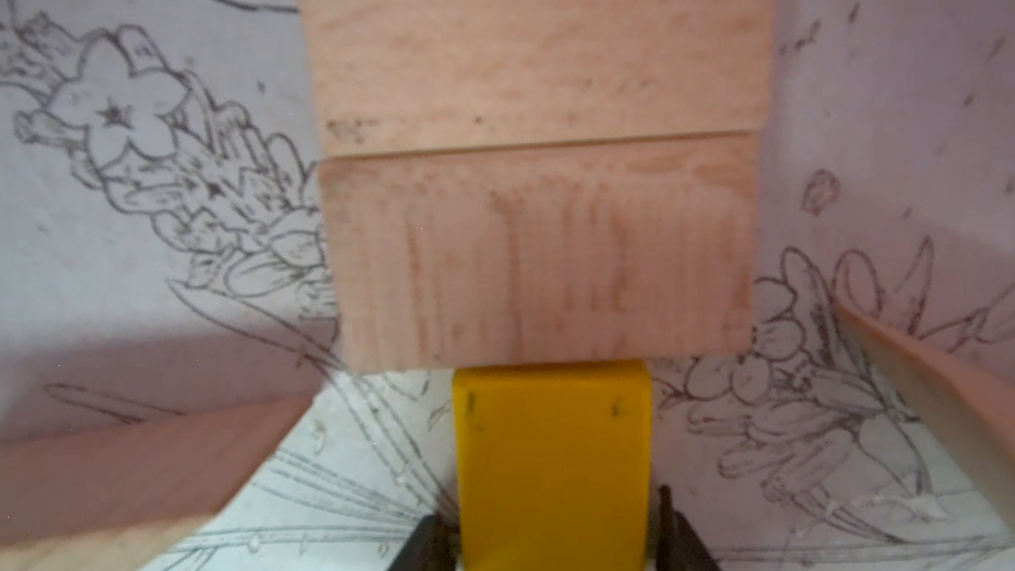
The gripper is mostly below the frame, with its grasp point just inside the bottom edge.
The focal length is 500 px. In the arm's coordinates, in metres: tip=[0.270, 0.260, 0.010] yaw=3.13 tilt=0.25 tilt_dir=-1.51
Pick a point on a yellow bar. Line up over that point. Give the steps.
Yellow bar: pixel (549, 431)
Where the gripper would land: (555, 545)
Error right in the picture ≈ 0.000 m
Error up in the picture ≈ 0.029 m
Picture right, in the arm's axes = (cos(yaw), sin(yaw)) = (cos(3.13), sin(3.13)) = (-1.000, 0.012)
Picture up, in the arm's axes = (-sin(yaw), cos(yaw)) = (-0.012, -1.000)
Move = error right × picture right + error up × picture up = 0.000 × (-1.000, 0.012) + 0.029 × (-0.012, -1.000) = (0.000, -0.029) m
Goal = tip + move = (0.270, 0.260) + (0.000, -0.029) = (0.270, 0.231) m
Distance to move = √(0.000² + (-0.029)²) = 0.029 m
Already lined up (within 0.02 m)? 0.029 ≥ 0.02, so no
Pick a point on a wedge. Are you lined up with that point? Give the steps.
Wedge: pixel (50, 516)
Where the gripper would land: (555, 545)
Error right in the picture ≈ -0.069 m
Error up in the picture ≈ 0.021 m
Picture right, in the arm's axes = (cos(yaw), sin(yaw)) = (cos(3.13), sin(3.13)) = (-1.000, 0.012)
Picture up, in the arm's axes = (-sin(yaw), cos(yaw)) = (-0.012, -1.000)
Move = error right × picture right + error up × picture up = -0.069 × (-1.000, 0.012) + 0.021 × (-0.012, -1.000) = (0.069, -0.022) m
Goal = tip + move = (0.270, 0.260) + (0.069, -0.022) = (0.339, 0.238) m
Distance to move = √(0.069² + (-0.022)²) = 0.072 m
Lined up (within 0.02 m)? 0.072 ≥ 0.02, so no
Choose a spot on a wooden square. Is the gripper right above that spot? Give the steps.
Wooden square: pixel (538, 115)
Where the gripper would land: (555, 545)
Error right in the picture ≈ -0.002 m
Error up in the picture ≈ 0.072 m
Picture right, in the arm's axes = (cos(yaw), sin(yaw)) = (cos(3.13), sin(3.13)) = (-1.000, 0.012)
Picture up, in the arm's axes = (-sin(yaw), cos(yaw)) = (-0.012, -1.000)
Move = error right × picture right + error up × picture up = -0.002 × (-1.000, 0.012) + 0.072 × (-0.012, -1.000) = (0.001, -0.072) m
Goal = tip + move = (0.270, 0.260) + (0.001, -0.072) = (0.271, 0.188) m
Distance to move = √(0.001² + (-0.072)²) = 0.072 m
Lined up (within 0.02 m)? 0.072 ≥ 0.02, so no
